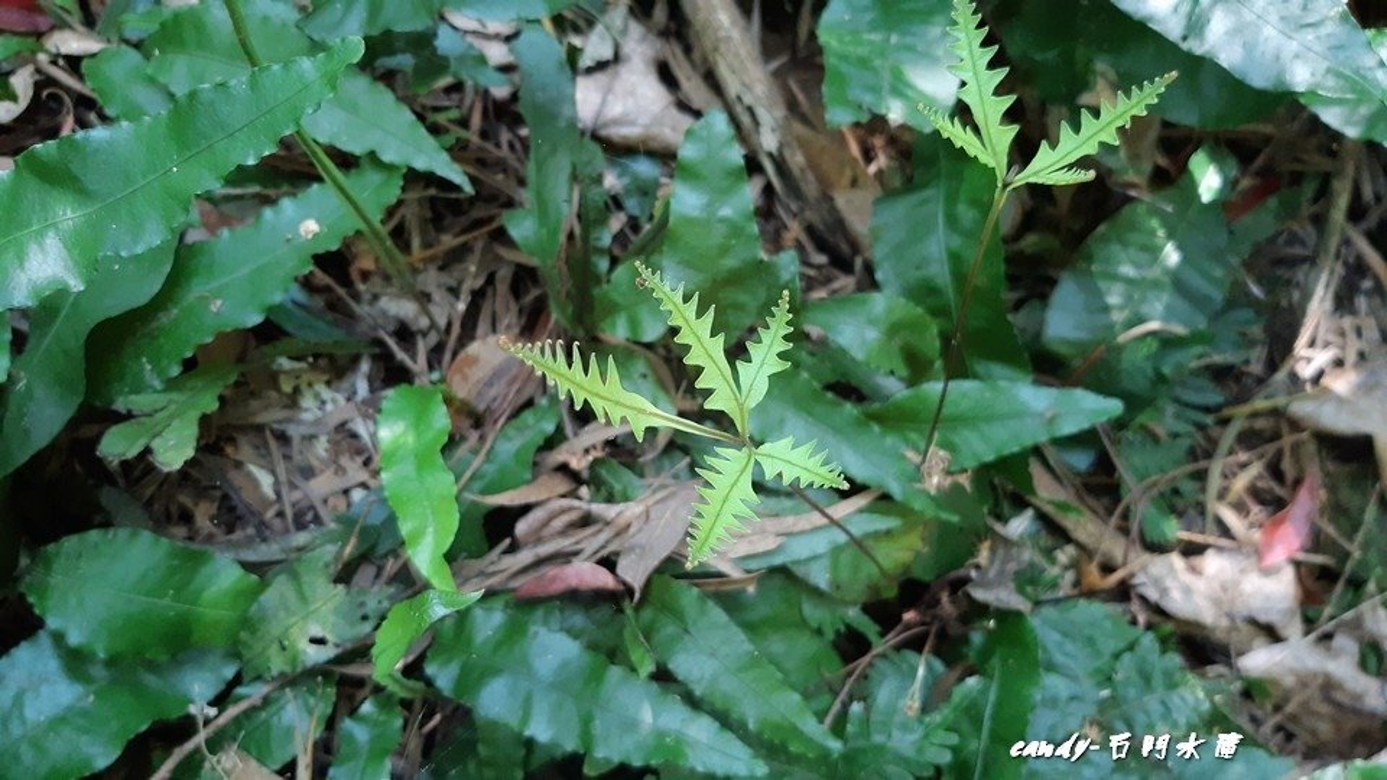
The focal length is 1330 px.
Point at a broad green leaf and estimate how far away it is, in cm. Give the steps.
Position in the image: (227, 283)
Edge pixels: (88, 393), (389, 168)
Apparent size = √((389 − 88)² + (393 − 168)²) = 376 px
Real size ≈ 12.0 cm
Distance from the camera = focal length × real size / apparent size = 1330 × 12.0 / 376 = 42.4 cm
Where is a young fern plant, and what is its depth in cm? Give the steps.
Position in the image: (721, 396)
Edge pixels: (507, 344), (840, 488)
Apparent size = √((840 − 507)² + (488 − 344)²) = 363 px
Real size ≈ 8.5 cm
Distance from the camera = focal length × real size / apparent size = 1330 × 8.5 / 363 = 31.1 cm
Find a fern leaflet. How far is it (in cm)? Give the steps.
Position in the image: (598, 390)
Edge pixels: (503, 344), (726, 436)
Apparent size = √((726 − 503)² + (436 − 344)²) = 241 px
Real size ≈ 5.5 cm
Distance from the camera = focal length × real size / apparent size = 1330 × 5.5 / 241 = 30.4 cm
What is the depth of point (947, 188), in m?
0.472
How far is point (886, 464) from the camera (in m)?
0.445
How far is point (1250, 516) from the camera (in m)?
0.516
